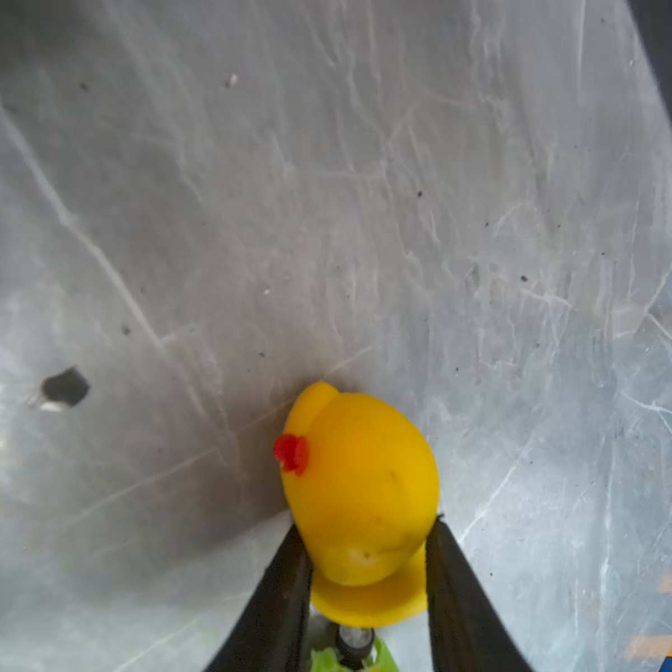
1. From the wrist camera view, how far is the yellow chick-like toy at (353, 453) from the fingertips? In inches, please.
~1 inch
